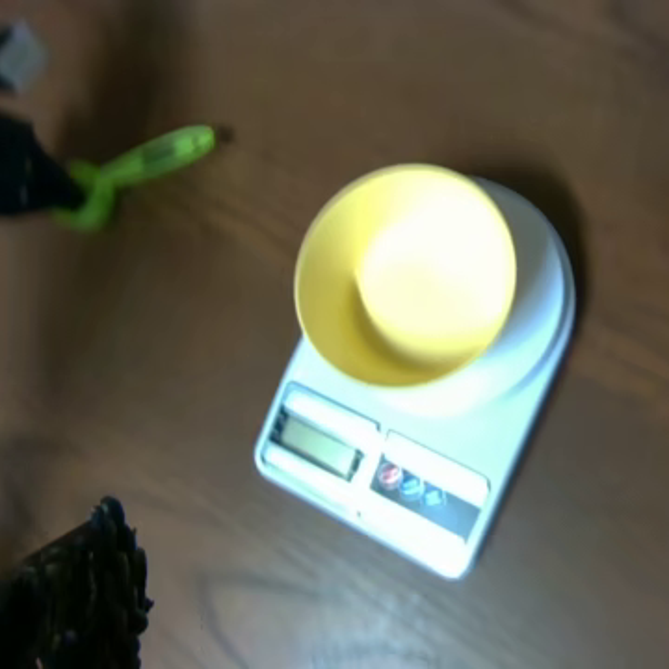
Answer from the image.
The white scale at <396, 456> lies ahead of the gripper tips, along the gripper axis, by 0.222 m.
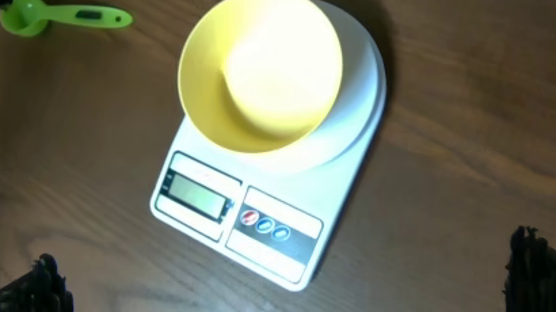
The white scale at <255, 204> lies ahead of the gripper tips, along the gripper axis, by 0.226 m.
